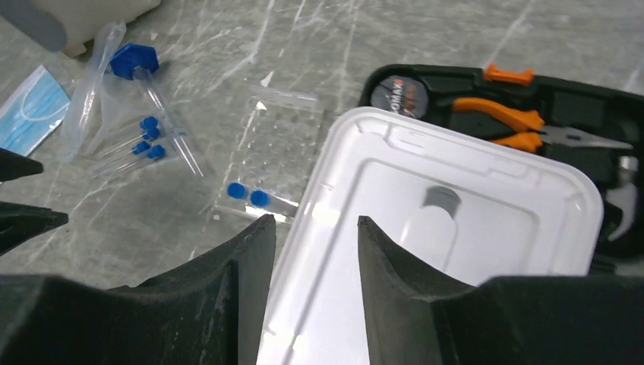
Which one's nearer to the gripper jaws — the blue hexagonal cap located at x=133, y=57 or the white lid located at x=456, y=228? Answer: white lid
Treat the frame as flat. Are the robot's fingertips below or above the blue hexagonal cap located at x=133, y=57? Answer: below
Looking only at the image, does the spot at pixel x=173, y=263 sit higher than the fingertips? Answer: no
